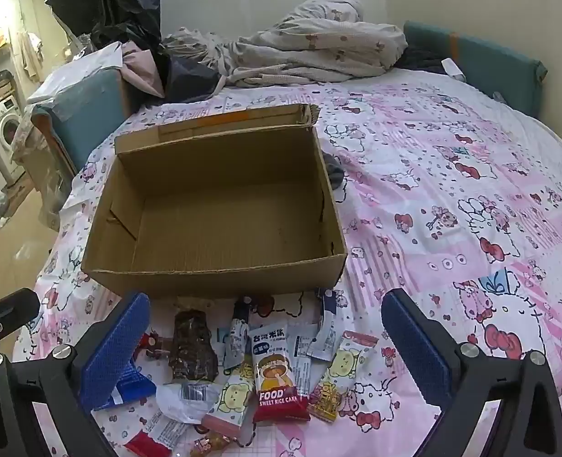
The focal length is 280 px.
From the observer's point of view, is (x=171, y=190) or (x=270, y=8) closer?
(x=171, y=190)

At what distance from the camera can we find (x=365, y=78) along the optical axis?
0.962 meters

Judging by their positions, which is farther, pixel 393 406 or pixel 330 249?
pixel 330 249

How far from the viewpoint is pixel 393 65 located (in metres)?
1.058

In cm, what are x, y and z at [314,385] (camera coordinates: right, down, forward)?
(3.4, 15.2, 24.0)

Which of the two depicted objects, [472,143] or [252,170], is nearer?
[252,170]

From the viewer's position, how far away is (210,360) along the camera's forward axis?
0.259m

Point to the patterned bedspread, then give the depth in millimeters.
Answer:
(482, 200), 380 millimeters

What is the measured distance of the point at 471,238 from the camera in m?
0.325

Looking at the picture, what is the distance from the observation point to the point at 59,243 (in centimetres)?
42.5

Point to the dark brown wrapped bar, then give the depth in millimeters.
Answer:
[192,346], 266 millimeters

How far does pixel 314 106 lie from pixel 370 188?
15.7 centimetres

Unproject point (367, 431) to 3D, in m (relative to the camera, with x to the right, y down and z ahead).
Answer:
(0.080, 0.183, 0.196)

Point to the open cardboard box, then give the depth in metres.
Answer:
(213, 273), 0.247 metres

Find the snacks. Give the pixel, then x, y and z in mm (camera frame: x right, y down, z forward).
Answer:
(250,377), at (-27, 143, 240)

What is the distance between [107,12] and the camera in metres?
0.761

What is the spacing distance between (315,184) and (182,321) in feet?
0.795

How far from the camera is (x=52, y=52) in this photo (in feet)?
6.063

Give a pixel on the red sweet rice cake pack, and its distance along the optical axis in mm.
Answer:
(274, 372), 229 mm

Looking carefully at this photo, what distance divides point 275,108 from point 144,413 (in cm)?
51.3

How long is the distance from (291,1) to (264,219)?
1.587 m

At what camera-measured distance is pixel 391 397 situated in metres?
0.221
